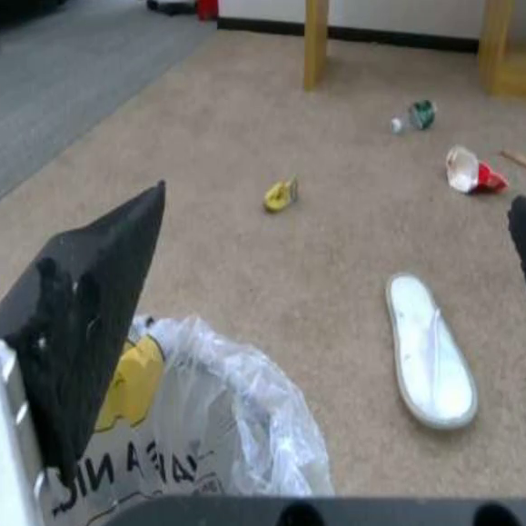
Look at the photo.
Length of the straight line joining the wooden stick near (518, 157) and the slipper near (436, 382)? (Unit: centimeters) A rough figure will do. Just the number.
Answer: 76
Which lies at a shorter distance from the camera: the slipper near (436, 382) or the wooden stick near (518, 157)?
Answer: slipper
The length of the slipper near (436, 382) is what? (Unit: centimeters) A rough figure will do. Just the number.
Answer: 24
